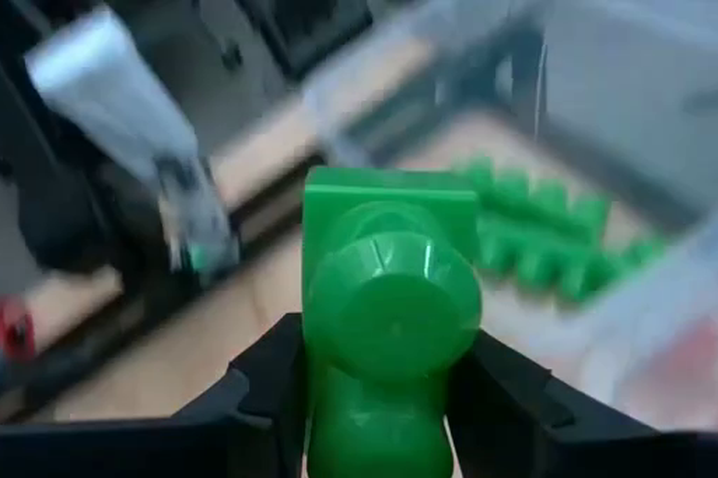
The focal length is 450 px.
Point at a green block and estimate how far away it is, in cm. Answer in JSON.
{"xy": [389, 329], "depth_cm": 7.2}
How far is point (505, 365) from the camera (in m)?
0.076
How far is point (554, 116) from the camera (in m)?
0.382
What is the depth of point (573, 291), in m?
0.310
